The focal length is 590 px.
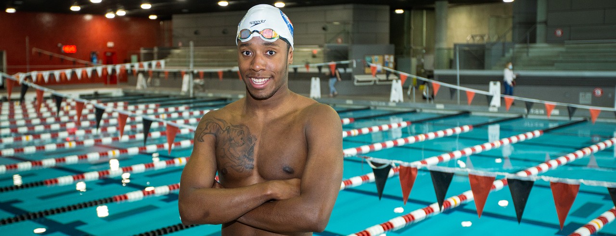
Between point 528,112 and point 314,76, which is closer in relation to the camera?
point 528,112

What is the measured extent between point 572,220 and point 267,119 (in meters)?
4.35

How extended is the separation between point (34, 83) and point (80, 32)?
11.7 ft

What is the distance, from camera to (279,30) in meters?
1.59

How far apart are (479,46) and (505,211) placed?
12.0 meters

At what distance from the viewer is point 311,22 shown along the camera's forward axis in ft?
70.0

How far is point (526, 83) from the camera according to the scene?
50.3 feet

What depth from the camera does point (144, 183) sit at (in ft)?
21.9

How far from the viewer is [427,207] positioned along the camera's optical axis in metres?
4.89

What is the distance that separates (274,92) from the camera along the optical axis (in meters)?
1.63

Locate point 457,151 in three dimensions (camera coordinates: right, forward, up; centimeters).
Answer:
(181, 710, -41)

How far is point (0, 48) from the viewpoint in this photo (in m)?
22.1

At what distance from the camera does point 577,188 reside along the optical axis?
3697 millimetres

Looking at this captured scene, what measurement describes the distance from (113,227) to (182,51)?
19697 mm

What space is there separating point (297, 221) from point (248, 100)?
1.25 ft

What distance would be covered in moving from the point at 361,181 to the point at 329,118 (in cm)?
441

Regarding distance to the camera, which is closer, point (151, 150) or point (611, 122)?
point (151, 150)

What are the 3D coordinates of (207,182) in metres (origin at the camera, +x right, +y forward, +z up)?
(-0.28, 1.64, -0.18)

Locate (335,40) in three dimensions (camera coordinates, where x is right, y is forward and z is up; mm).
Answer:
(915, 19766, 2606)

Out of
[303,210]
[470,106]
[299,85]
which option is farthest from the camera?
[299,85]

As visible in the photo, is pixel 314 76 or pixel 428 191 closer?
pixel 428 191

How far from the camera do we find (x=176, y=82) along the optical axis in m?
23.0

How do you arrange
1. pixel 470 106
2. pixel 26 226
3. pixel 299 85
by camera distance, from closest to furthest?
pixel 26 226 < pixel 470 106 < pixel 299 85
